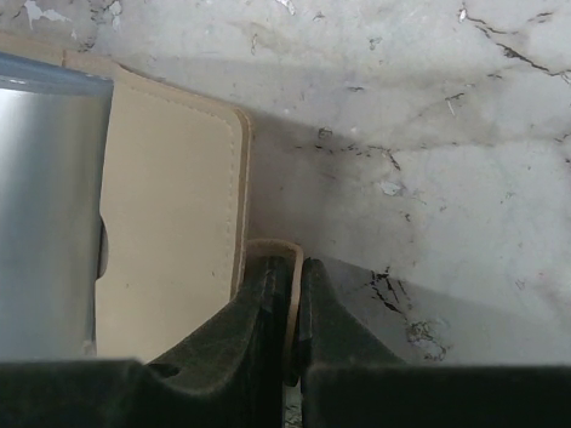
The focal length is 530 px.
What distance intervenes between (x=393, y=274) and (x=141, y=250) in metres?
0.07

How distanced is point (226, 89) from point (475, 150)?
72mm

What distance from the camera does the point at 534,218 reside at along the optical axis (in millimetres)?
125

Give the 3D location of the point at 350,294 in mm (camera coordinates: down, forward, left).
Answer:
(23, 149, -19)

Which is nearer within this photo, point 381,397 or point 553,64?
point 381,397

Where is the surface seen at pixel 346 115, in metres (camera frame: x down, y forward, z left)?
(-0.026, 0.140, -0.016)

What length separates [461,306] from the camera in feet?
0.45

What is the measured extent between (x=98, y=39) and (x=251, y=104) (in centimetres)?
5.9

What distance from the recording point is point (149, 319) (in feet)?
0.49

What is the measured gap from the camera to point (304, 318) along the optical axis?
10.0 cm

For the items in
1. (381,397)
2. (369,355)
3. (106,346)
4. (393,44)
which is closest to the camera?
(381,397)

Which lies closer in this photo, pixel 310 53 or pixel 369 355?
pixel 369 355

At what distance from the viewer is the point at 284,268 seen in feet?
0.44

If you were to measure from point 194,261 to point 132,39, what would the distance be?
0.252 feet

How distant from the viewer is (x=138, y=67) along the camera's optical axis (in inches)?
6.49

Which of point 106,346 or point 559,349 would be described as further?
point 106,346

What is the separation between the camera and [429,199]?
0.442 feet

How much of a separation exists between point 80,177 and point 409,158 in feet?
0.30

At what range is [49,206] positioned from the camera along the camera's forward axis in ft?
0.50

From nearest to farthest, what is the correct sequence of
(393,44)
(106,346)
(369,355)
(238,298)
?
(369,355)
(238,298)
(393,44)
(106,346)

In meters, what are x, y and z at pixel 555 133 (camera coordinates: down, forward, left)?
(-0.019, 0.119, -0.064)

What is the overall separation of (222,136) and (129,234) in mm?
46

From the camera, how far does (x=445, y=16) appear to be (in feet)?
0.41
